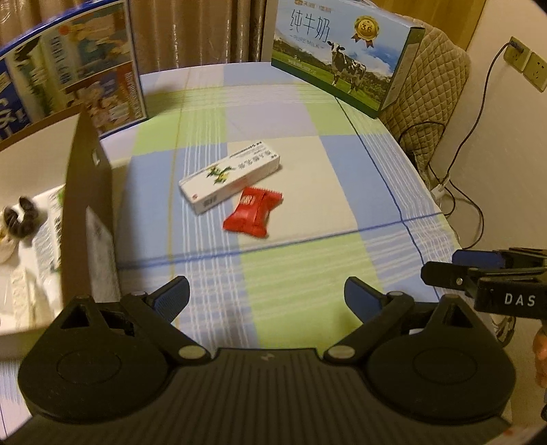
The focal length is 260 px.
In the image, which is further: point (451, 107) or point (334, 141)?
point (451, 107)

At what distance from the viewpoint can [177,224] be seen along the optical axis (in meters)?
0.28

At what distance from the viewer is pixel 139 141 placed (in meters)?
0.35

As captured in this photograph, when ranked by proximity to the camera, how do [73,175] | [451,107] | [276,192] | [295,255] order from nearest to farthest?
[73,175] < [295,255] < [276,192] < [451,107]

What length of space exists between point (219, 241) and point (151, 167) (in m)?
0.15

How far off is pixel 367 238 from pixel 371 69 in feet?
1.00

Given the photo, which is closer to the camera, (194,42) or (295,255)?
(295,255)

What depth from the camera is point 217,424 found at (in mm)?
37

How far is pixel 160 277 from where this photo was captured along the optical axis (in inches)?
9.78

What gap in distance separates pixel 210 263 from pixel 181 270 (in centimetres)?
3.2

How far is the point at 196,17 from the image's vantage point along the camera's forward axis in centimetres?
102.2

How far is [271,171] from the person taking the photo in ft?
1.09

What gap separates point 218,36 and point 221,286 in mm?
1365

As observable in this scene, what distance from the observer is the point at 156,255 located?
0.26 metres

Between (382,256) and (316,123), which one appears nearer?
(382,256)

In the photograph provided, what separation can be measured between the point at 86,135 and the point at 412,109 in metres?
0.81

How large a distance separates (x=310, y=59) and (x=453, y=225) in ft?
2.46

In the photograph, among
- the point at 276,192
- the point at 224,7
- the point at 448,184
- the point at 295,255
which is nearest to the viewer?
the point at 295,255

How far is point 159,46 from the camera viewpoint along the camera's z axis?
109.4 cm

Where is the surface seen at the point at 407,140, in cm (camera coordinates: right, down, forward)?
(46.2, -25.8, 73.5)

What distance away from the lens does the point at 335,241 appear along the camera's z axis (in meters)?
0.29

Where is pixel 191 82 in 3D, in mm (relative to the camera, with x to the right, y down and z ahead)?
(-159, -277, 455)

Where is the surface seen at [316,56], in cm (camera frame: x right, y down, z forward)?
(9.7, -32.2, 43.3)
